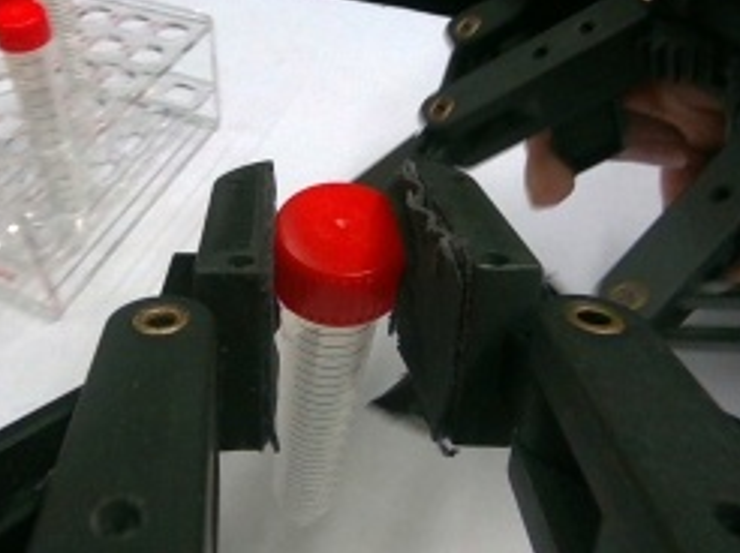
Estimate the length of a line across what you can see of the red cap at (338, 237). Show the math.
Real size ~ 2.0 cm
Opposite edges: (338, 184), (338, 326)
Size in the image = 326 - 184 = 142 px
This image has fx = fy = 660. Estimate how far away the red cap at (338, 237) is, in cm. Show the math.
Distance = focal length * real size / size in the image = 660 * 2.0 / 142 = 9.3 cm
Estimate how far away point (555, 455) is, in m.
0.067
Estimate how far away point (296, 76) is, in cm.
42.8
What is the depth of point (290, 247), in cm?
8.9
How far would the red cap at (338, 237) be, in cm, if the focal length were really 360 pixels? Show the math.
Distance = focal length * real size / size in the image = 360 * 2.0 / 142 = 5.1 cm
